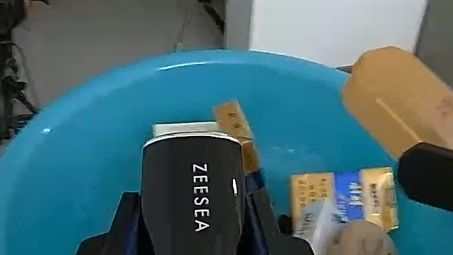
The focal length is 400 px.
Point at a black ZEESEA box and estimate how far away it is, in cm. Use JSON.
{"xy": [193, 182], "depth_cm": 10.9}
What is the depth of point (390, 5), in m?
1.667
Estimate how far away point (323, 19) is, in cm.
163.5
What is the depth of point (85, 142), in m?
0.323
